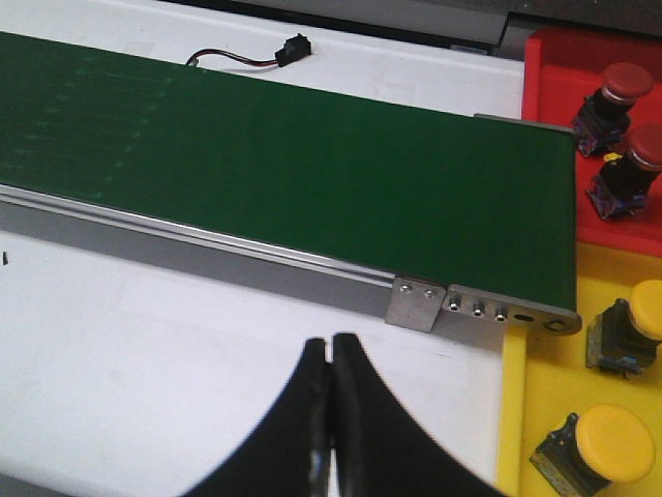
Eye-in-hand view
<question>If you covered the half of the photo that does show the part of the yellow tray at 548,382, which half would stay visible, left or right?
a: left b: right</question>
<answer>a</answer>
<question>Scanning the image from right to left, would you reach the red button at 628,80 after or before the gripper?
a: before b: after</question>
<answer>a</answer>
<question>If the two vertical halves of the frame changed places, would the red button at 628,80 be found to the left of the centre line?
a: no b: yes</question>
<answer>b</answer>
